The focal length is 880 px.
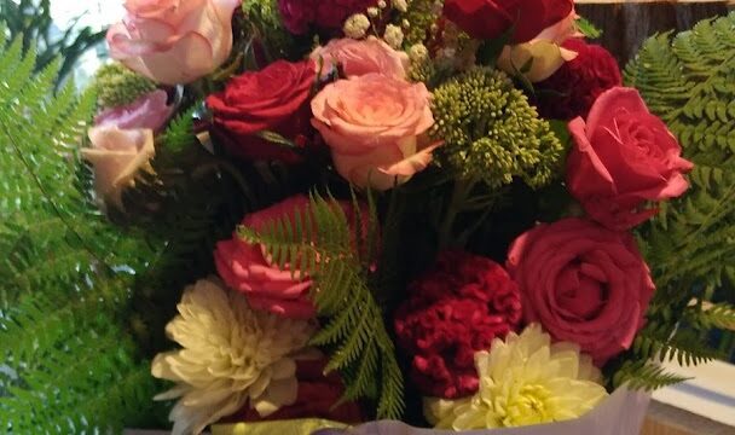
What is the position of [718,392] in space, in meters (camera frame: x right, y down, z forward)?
(0.38, 0.19, 0.96)

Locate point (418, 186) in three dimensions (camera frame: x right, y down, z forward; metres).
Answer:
(0.03, -0.02, 0.53)

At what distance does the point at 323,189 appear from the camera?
0.56 metres

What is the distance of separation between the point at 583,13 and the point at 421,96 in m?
0.88

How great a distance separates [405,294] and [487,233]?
76 mm

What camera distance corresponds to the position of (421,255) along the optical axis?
567 millimetres

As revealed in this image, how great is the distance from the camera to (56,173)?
553mm

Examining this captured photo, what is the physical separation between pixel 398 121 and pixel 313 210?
7 cm

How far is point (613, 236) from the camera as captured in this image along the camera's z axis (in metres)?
0.54

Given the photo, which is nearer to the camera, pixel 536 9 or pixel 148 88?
pixel 536 9

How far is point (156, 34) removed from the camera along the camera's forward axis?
0.56 metres

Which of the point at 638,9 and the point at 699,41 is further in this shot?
the point at 638,9

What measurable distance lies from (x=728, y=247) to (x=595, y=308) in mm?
111

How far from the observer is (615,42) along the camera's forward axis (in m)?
1.28

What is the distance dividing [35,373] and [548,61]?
0.36 m

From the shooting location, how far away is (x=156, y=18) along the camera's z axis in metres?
0.56

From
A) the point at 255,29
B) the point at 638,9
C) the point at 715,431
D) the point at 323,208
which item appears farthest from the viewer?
the point at 638,9

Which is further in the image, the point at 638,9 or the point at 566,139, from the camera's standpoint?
the point at 638,9

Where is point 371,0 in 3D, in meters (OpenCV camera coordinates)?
(0.00, -0.14, 0.56)

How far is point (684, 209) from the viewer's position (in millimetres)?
590

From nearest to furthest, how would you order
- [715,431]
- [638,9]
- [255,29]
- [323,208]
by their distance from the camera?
[323,208] < [255,29] < [715,431] < [638,9]

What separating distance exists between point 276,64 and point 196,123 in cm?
7

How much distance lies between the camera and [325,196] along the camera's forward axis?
552 millimetres
